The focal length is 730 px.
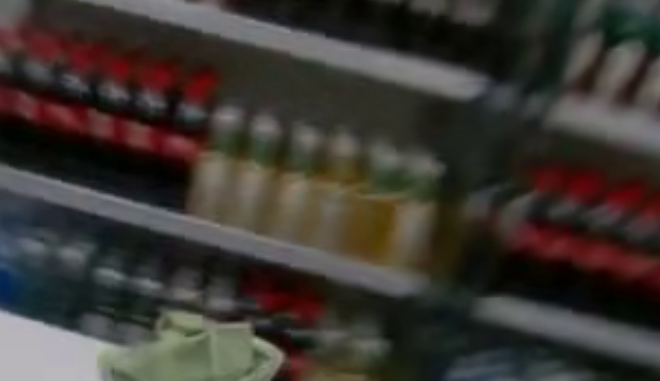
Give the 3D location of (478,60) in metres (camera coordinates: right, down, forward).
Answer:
(0.244, -0.219, 1.342)

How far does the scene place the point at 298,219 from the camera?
1332mm

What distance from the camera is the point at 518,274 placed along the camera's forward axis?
1.398m

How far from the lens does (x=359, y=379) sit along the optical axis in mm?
1389

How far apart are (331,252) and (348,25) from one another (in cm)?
39.9

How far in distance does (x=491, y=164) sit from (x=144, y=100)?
1.950 feet

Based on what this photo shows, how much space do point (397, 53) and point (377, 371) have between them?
0.580 m

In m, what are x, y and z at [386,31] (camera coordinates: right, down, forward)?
(0.089, -0.272, 1.332)

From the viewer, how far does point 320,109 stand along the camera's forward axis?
1.598m

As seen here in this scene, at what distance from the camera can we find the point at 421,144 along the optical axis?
63.14 inches

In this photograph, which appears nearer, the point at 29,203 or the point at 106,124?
the point at 106,124

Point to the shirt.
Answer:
(199, 379)

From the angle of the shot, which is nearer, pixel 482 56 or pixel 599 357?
pixel 482 56

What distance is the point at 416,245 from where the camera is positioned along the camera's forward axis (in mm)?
1356

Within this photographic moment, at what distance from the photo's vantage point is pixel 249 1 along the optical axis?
1.295m

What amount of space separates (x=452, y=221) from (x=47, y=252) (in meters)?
0.734

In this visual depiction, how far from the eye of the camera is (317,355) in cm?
137.4

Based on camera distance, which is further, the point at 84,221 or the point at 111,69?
the point at 84,221
